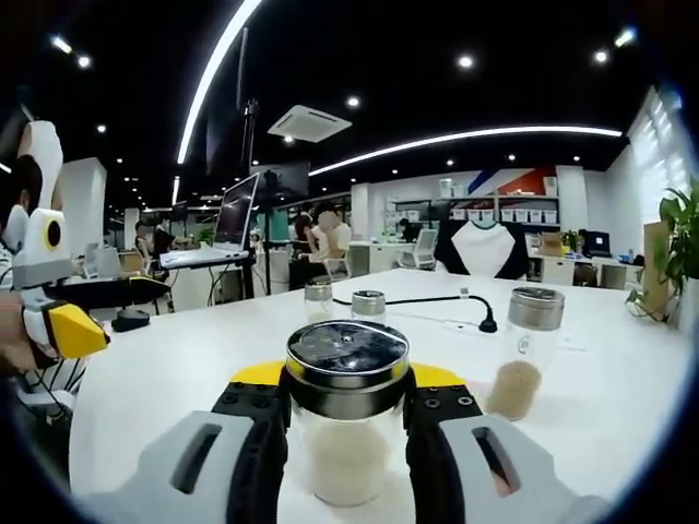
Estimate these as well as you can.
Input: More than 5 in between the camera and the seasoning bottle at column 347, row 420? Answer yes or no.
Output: No
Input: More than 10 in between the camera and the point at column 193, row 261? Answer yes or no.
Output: Yes
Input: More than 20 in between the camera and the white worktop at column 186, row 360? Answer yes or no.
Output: No
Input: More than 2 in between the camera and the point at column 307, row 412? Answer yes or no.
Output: Yes
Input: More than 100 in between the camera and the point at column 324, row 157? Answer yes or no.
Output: Yes
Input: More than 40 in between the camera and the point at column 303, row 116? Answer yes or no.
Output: Yes
